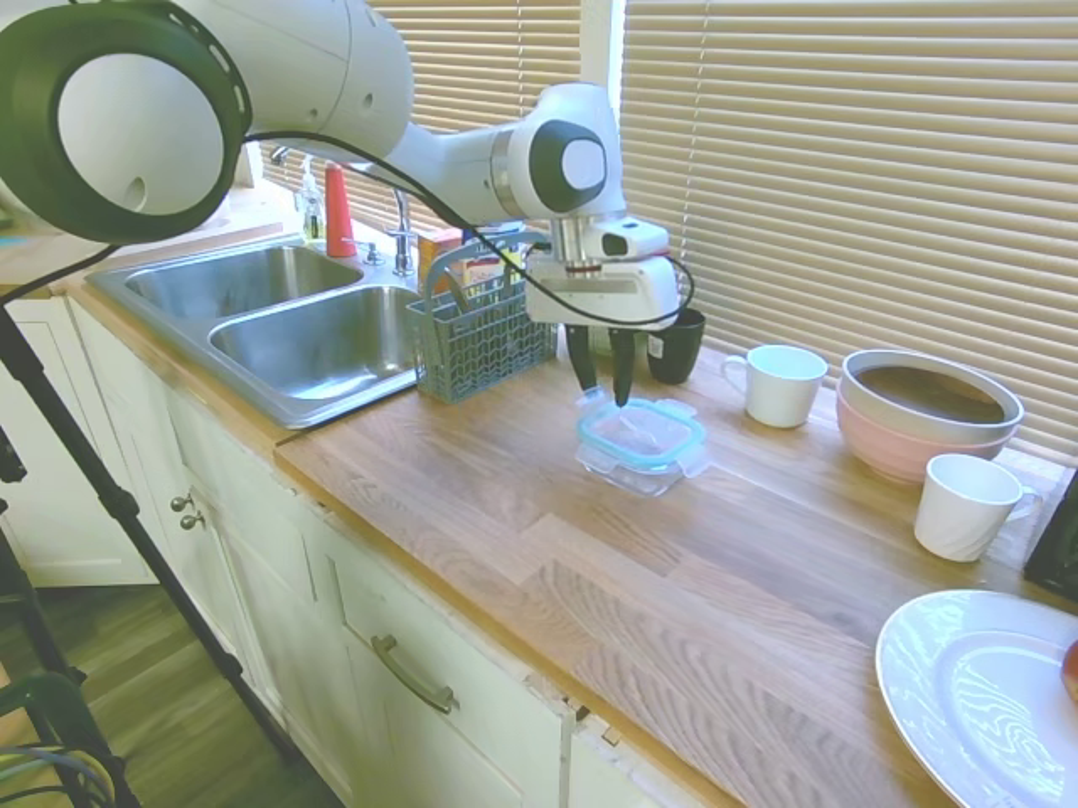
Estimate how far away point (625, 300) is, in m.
0.709
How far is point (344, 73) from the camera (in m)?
0.407
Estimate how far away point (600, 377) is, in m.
0.805
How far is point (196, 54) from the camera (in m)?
0.307
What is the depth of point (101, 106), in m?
0.275
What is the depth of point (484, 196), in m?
0.638
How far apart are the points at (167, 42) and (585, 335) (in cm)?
53.7
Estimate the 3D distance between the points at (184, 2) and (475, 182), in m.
0.319
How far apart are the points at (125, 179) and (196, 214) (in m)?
0.037
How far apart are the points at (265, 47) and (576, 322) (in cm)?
46.6
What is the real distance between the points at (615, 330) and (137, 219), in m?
0.516
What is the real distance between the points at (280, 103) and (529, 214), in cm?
28.3
